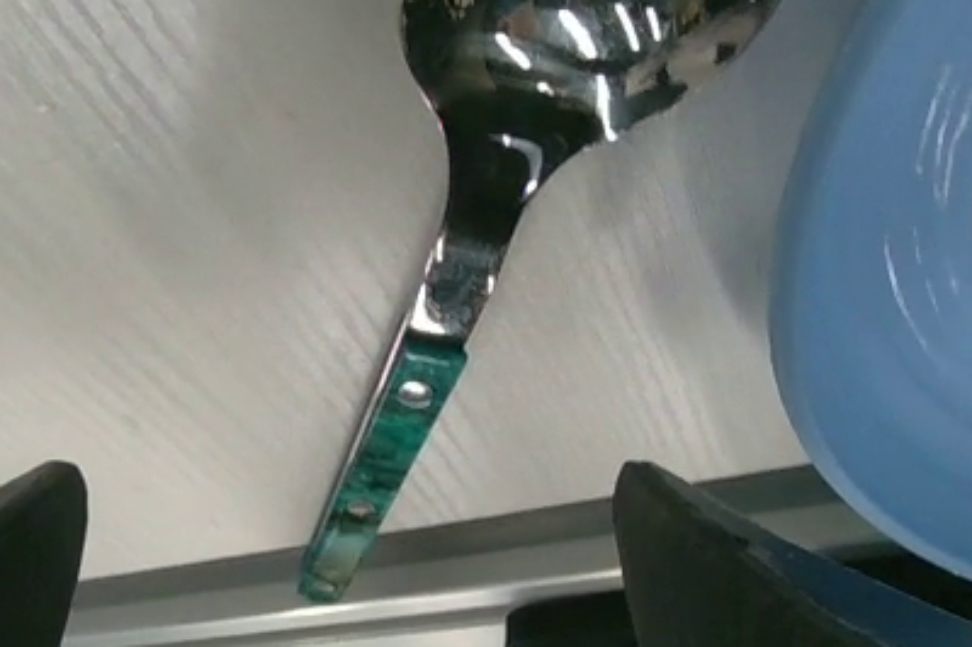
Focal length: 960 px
Q1. Gripper aimed at the plate at (963, 283), within 5 centimetres?
A1. no

